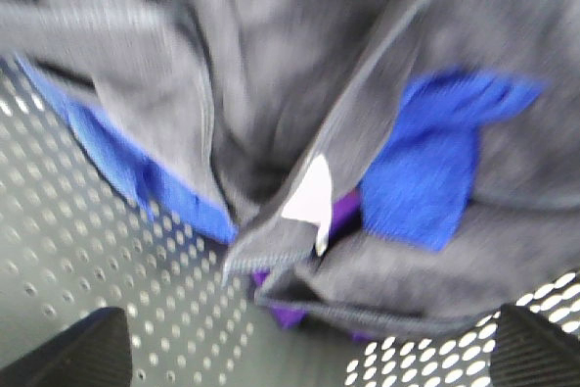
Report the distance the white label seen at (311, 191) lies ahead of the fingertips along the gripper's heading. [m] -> Still 0.057 metres.
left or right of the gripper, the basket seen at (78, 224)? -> Left, I think.
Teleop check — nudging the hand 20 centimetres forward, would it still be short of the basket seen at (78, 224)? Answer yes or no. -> No.
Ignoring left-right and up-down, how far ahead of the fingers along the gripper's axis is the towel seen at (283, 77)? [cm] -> Something like 10.1 centimetres.
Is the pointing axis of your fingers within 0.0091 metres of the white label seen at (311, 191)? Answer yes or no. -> No.
